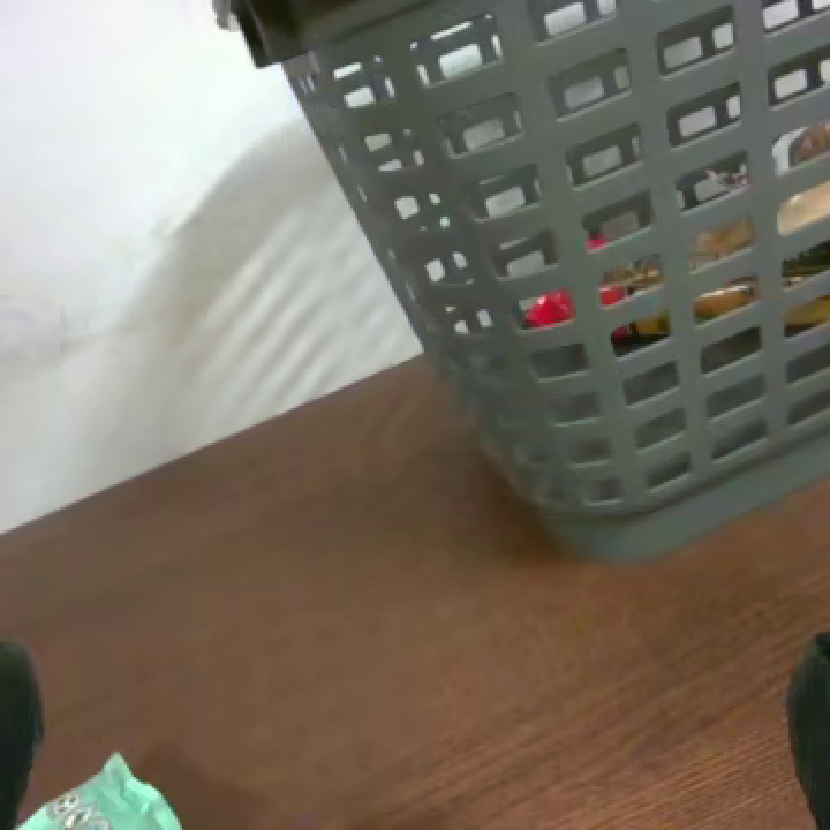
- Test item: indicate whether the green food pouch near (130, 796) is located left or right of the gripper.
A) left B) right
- A)
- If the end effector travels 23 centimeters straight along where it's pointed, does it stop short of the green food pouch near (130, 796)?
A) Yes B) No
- B)
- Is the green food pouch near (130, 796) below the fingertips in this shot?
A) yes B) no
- A)
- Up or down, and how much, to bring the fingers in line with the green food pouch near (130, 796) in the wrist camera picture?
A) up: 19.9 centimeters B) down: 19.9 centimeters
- B)
